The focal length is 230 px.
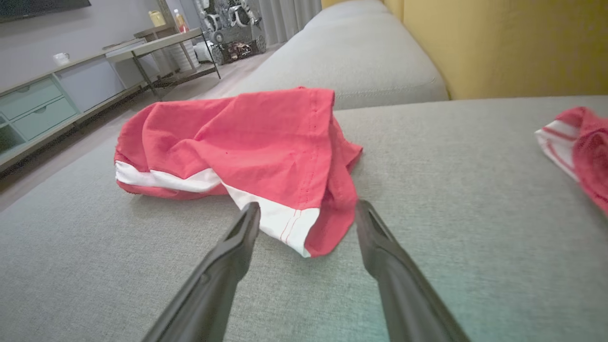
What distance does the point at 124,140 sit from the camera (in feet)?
0.816

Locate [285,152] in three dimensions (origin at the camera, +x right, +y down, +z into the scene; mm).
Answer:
(-16, -31, 195)

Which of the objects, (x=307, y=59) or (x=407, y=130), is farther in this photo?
(x=307, y=59)

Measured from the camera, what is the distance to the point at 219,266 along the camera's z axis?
75mm

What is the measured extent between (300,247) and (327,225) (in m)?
0.038

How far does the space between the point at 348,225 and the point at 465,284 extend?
0.250 feet

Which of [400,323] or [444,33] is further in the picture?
[444,33]

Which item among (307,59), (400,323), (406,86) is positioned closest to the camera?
(400,323)

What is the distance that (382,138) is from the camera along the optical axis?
0.254 m

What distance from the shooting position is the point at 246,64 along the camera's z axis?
2.620 m

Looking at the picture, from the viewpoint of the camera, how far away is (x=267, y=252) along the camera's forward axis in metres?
0.171

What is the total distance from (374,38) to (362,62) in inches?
9.74

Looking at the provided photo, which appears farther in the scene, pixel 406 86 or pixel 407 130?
pixel 406 86

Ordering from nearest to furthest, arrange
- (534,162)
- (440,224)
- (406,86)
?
(440,224)
(534,162)
(406,86)

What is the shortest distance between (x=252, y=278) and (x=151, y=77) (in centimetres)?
304.0

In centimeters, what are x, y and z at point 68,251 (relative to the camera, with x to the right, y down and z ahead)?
(-23.6, 6.1, 22.4)

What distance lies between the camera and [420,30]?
783mm

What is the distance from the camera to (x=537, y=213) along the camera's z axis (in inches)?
5.88

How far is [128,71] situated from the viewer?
216.4 centimetres

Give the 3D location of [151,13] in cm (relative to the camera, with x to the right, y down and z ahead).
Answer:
(-165.4, -192.5, 244.8)

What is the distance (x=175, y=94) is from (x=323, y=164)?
8.336ft

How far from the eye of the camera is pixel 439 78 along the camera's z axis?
0.501 meters

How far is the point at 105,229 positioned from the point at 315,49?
73.3 centimetres
